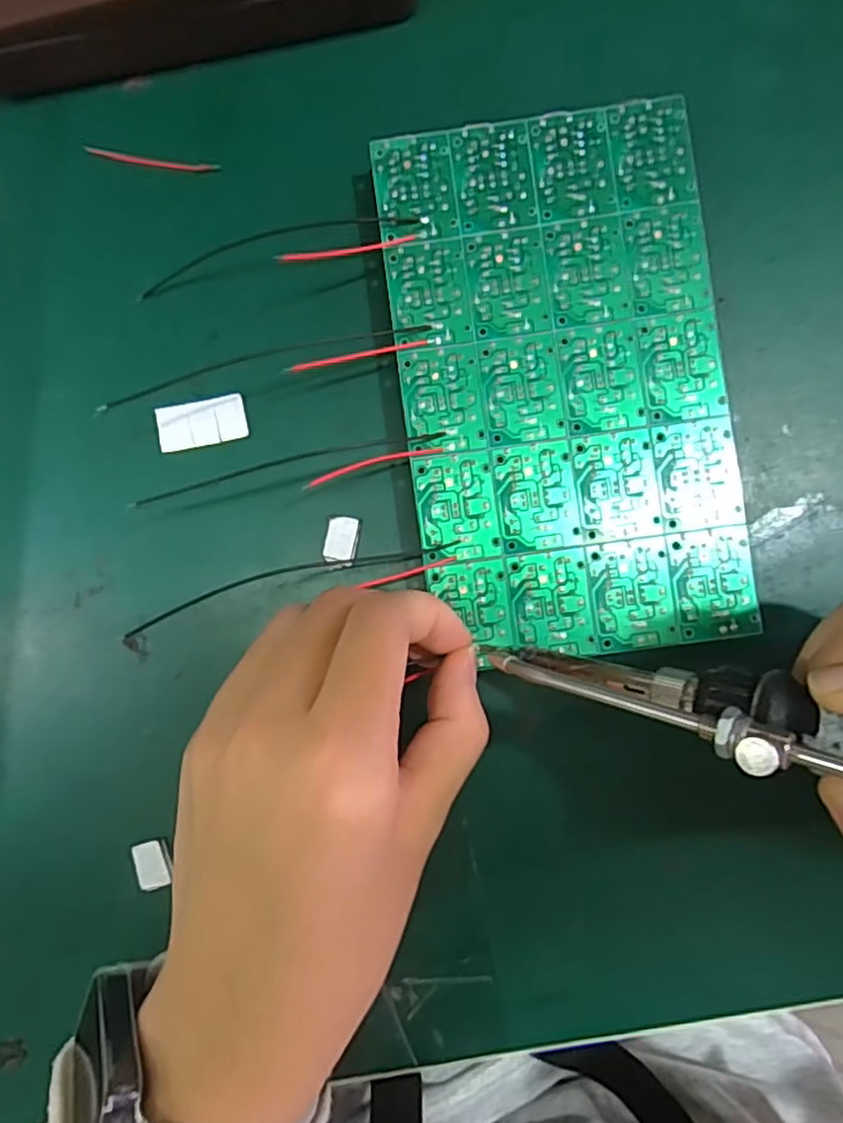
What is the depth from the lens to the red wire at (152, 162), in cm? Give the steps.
Opposite edges: (84, 152), (217, 172)
Real size parallel to the image plane ≈ 4.7 cm
Size in pixels = √((217 − 84)² + (172 − 152)²) = 134 px
Focal length ≈ 670 px
Distance from the camera = focal length × real size ÷ size in pixels = 670 × 4.7 ÷ 134 = 23.5 cm
